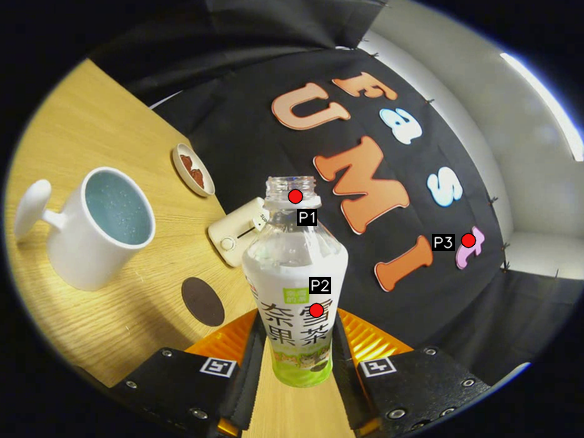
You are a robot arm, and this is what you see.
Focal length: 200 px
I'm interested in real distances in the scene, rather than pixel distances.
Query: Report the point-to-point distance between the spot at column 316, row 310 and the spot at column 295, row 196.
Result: roughly 6.5 centimetres
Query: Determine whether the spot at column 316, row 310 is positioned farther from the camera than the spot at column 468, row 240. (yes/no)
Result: no
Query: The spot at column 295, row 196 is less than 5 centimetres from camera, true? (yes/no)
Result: no
